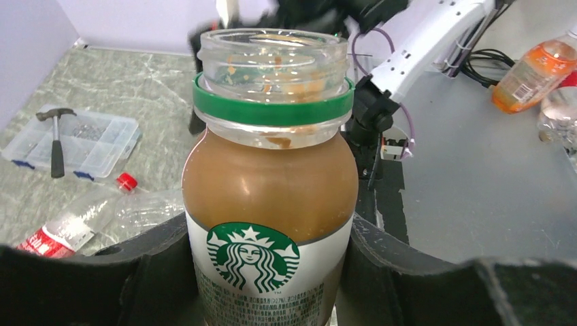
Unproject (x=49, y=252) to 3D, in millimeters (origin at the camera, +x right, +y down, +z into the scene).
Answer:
(-352, 129, 429)

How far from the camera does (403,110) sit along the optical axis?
2.262 feet

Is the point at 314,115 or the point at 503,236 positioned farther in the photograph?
the point at 503,236

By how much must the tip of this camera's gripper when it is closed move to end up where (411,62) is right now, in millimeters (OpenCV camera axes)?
(204, -182, 319)

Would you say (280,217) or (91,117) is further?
(91,117)

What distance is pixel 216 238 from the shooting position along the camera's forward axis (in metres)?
0.074

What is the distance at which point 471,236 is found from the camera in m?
0.527

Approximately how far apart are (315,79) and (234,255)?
4.7 centimetres

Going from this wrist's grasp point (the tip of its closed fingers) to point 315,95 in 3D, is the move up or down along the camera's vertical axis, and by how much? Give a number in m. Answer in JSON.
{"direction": "up", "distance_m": 0.033}

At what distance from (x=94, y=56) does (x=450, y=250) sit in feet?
3.036

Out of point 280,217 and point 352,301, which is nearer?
point 280,217

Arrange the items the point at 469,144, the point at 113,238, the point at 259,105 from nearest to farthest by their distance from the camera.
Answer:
the point at 259,105
the point at 113,238
the point at 469,144

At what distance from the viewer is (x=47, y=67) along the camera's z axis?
708 millimetres

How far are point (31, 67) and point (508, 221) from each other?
41.79 inches

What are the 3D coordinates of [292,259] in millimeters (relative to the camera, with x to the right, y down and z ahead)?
(1, 24, 75)

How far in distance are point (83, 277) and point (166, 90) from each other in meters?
0.723

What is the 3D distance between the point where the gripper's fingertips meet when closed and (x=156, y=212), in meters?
0.444

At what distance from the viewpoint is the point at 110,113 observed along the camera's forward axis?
647 millimetres

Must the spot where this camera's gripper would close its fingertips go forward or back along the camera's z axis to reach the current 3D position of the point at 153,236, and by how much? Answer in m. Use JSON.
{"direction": "back", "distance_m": 0.062}

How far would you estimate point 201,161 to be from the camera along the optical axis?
74 mm

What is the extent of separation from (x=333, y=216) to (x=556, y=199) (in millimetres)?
729

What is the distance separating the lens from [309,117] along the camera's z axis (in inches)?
2.56

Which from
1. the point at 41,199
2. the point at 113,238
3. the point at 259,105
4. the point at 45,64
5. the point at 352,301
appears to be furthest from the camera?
the point at 45,64

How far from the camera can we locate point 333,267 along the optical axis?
88mm

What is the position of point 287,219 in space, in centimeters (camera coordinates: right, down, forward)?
(0.0, 1.3, 6.9)

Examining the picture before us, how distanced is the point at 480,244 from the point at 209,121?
60.0 cm

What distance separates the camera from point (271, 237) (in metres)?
0.070
